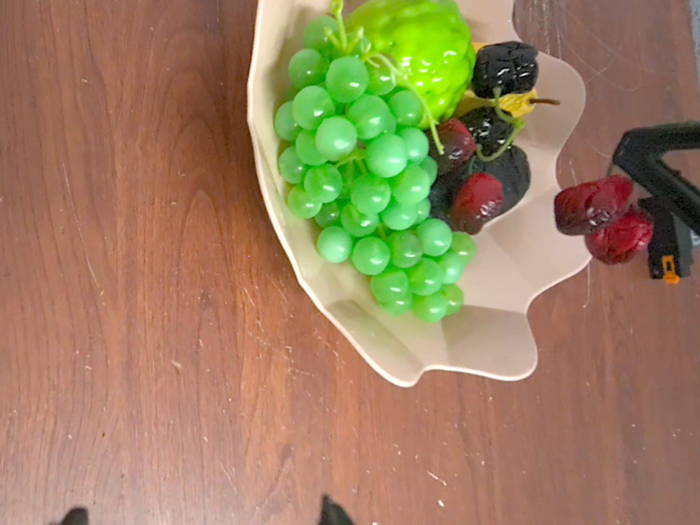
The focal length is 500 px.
Do you think the point at (490, 483) or the point at (513, 204) is closer to the camera?
The point at (513, 204).
Do you think the point at (88, 290) or the point at (518, 496) is closer to the camera?
The point at (88, 290).
Do you think the point at (339, 323) or the point at (381, 389) is closer to the camera?
The point at (339, 323).
how far away is the point at (603, 235) from the camera in this shot
Report lengths in cm.
28.3 cm.
The point at (490, 483) to the point at (603, 235), how far? Report lengths in cm.
19.5 cm.
What's the straight distance from the point at (381, 389) over to the point at (513, 204)? Report lengths in cm.
13.2 cm.
